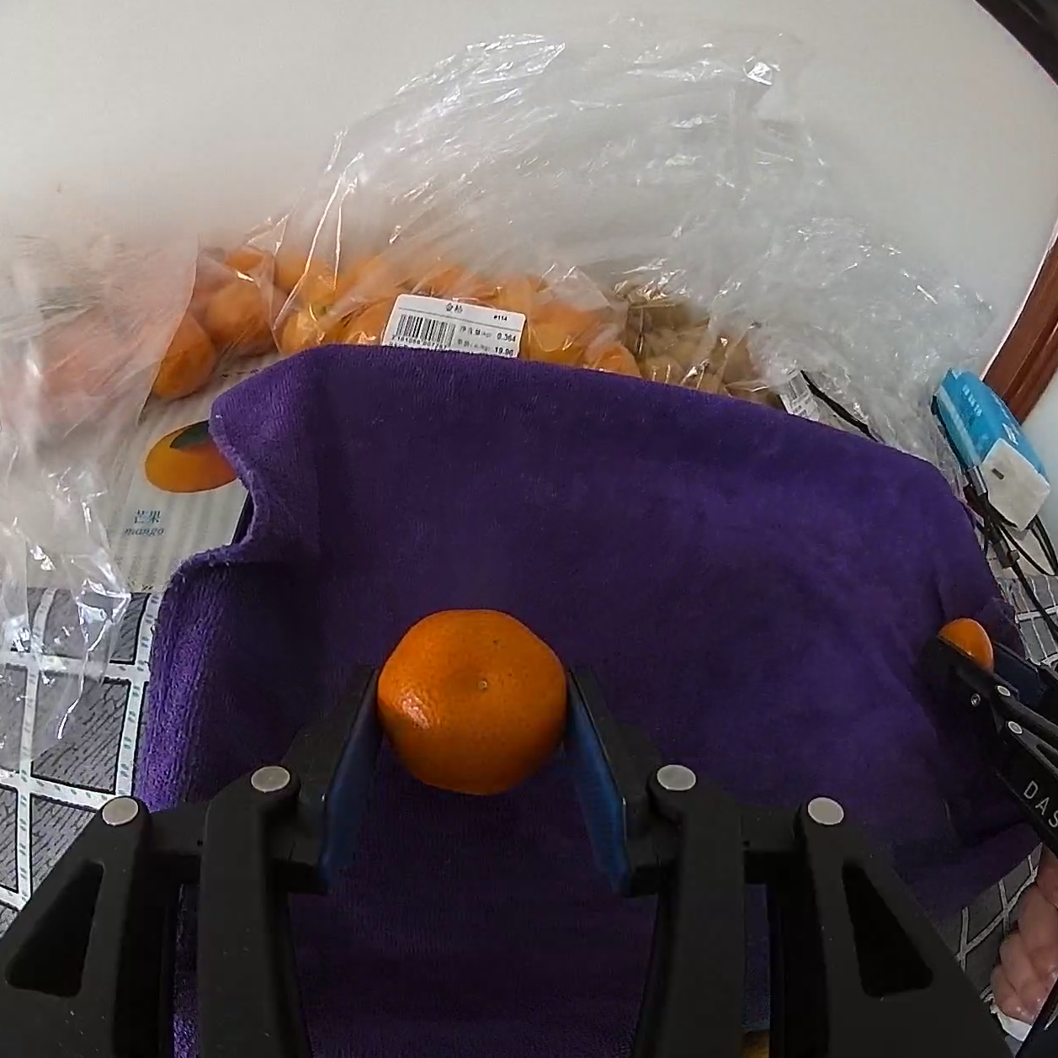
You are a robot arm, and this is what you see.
**Does the orange at (472, 702) stretch wider than 1.8 centimeters?**
Yes

**Given the orange at (472, 702) and the purple towel at (753, 573), return the one closer to the camera.**
Closer: the orange

